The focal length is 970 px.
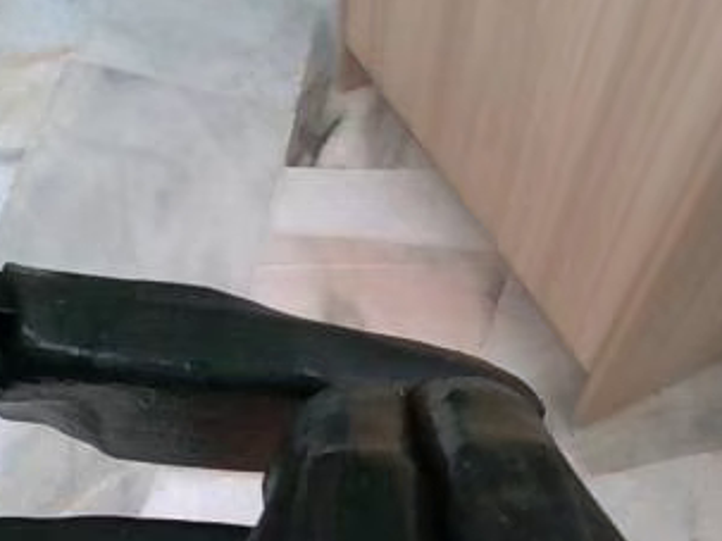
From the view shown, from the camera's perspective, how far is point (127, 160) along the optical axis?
47.14 inches

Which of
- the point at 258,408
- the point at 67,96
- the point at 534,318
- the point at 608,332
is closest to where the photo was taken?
the point at 258,408

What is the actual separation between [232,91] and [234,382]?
1.193 metres

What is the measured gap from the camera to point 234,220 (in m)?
1.147

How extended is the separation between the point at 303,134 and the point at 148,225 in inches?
9.04

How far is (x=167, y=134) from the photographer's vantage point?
4.014ft

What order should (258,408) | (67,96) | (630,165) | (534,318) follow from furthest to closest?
1. (67,96)
2. (534,318)
3. (630,165)
4. (258,408)

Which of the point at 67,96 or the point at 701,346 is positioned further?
the point at 67,96

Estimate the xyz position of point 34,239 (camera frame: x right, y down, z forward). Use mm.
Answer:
(-379, -34, 1126)

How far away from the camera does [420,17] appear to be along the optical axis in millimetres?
1007

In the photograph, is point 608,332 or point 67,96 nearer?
point 608,332

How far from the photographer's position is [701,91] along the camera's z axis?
2.183 ft

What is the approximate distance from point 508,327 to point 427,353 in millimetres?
971

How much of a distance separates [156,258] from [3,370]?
3.325 ft

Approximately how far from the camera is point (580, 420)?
995 mm

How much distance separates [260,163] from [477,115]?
0.332 meters

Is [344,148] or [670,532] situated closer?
[670,532]

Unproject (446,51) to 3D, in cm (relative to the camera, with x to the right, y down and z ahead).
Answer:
(8.6, -21.8, 97.9)

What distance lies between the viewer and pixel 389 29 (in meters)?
1.081

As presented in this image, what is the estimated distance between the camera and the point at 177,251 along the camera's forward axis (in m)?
1.119

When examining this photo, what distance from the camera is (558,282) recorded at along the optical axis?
3.076 ft

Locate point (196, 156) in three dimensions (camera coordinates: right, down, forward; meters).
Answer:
(-0.203, -0.139, 1.204)

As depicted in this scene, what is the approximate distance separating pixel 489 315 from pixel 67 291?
0.980m
